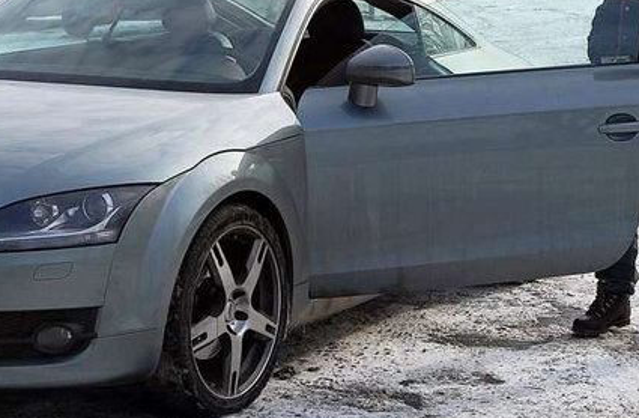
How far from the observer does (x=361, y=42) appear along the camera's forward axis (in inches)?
243

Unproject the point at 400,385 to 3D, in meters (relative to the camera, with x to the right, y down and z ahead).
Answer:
(0.26, 0.57, 5.44)

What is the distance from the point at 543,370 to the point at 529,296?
1170mm

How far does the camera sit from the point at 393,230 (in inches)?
213

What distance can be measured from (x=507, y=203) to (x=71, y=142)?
1.59 metres

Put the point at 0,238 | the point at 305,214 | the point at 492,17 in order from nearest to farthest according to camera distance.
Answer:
the point at 0,238
the point at 305,214
the point at 492,17

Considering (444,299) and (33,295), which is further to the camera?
(444,299)

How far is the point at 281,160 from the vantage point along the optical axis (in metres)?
5.16

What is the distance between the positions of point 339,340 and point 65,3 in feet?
5.15

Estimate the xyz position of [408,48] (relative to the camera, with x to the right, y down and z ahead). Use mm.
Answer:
(324, -585, 6123)

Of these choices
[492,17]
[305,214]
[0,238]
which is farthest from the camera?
[492,17]

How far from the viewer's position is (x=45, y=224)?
14.7 feet

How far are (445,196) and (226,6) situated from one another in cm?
102

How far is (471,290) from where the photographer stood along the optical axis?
22.8 ft

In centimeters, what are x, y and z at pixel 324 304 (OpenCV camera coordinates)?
(1, 32, 572)

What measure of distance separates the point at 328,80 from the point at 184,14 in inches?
23.6

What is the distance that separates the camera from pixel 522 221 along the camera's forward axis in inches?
222

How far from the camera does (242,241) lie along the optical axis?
5.01 meters

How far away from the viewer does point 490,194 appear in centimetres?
558

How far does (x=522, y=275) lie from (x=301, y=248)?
34.0 inches

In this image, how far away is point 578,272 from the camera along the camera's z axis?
5776 millimetres

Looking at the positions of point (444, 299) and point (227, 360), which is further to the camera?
point (444, 299)

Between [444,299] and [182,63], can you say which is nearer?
[182,63]
